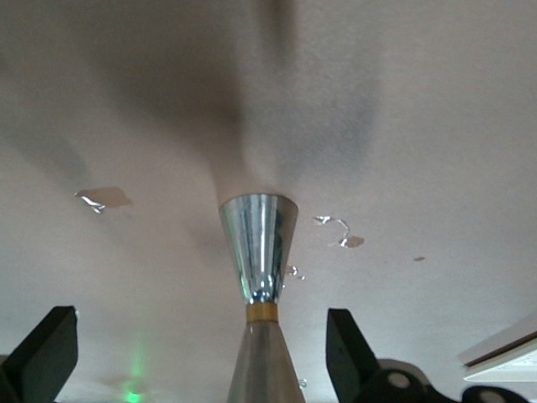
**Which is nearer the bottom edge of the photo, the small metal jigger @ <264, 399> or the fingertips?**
the small metal jigger @ <264, 399>

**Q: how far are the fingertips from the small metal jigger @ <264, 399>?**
35 millimetres

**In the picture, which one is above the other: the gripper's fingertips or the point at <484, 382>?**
the gripper's fingertips

